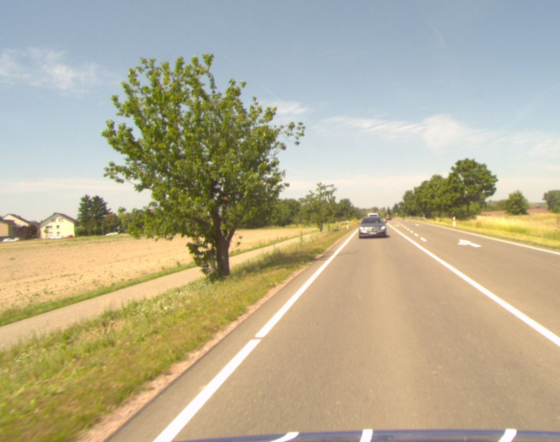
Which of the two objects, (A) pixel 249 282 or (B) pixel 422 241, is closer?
(A) pixel 249 282

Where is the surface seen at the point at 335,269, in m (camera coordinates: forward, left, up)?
(13.05, -1.83, -1.49)

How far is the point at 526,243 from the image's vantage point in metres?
17.9

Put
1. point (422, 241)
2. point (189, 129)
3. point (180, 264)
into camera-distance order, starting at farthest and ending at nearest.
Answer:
point (180, 264), point (422, 241), point (189, 129)

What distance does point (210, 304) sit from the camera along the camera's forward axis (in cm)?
954

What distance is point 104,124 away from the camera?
14031mm

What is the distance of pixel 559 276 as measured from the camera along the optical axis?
899 centimetres

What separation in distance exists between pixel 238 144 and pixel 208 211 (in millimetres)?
3846

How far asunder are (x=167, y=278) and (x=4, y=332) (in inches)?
384

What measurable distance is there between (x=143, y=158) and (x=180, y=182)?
1256 mm

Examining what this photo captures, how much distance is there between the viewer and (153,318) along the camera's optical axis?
31.0 feet

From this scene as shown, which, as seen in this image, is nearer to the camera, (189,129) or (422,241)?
(189,129)

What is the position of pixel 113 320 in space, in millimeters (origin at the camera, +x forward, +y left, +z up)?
(12127, 4085, -2561)

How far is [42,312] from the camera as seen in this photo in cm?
1624

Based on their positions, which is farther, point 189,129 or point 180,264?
point 180,264

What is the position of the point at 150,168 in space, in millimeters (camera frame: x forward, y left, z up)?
(14227, 3767, 1609)

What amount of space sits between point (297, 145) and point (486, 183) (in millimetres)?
40982

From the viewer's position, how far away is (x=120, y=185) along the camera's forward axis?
52.1ft

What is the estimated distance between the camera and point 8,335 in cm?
1367

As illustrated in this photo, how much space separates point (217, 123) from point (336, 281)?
6995 millimetres

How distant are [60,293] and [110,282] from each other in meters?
3.23

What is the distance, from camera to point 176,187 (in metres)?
14.3

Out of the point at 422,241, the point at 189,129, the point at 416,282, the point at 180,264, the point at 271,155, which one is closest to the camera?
the point at 416,282
